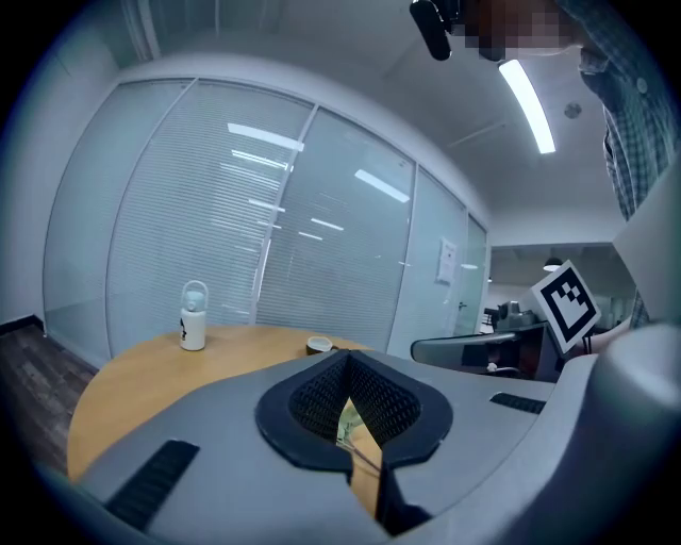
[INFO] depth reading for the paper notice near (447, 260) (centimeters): 162.4
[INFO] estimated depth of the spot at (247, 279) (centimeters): 81.8
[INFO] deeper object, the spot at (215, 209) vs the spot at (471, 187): spot at (471, 187)
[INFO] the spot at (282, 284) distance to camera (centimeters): 90.9
